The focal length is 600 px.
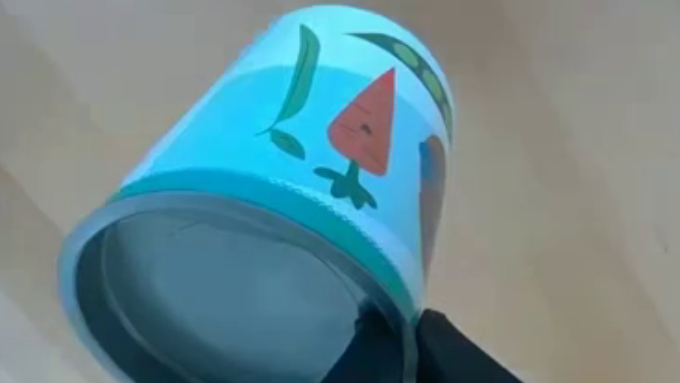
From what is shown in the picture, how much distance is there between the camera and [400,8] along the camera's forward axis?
0.638 ft

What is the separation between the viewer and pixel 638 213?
0.694 ft

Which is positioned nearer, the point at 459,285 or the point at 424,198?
the point at 424,198

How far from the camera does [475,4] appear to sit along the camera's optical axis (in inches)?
7.51

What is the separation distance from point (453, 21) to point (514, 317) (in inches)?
4.63

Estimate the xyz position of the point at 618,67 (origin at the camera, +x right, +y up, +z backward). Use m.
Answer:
(0.089, 0.039, -0.192)

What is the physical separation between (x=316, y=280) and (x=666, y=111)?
0.147 m

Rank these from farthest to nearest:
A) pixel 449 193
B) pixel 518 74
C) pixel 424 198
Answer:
1. pixel 449 193
2. pixel 518 74
3. pixel 424 198

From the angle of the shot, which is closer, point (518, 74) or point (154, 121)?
point (518, 74)

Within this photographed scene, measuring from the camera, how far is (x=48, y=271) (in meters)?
0.258

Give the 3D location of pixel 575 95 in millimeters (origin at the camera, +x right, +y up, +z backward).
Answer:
(77, 31, -198)

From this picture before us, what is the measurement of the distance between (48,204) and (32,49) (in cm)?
6.2

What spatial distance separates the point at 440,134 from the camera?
0.433ft

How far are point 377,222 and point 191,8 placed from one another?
0.137 m

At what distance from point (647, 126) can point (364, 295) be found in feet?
0.478

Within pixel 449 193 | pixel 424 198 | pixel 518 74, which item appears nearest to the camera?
pixel 424 198

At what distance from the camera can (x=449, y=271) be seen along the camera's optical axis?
0.760 ft

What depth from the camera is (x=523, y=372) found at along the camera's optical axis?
247 millimetres

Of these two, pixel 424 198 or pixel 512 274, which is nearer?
pixel 424 198

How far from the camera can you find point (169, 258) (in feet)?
0.373

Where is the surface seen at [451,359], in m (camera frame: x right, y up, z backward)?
(0.016, -0.024, -0.082)

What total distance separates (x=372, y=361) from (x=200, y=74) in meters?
0.155

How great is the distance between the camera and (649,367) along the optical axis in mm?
238
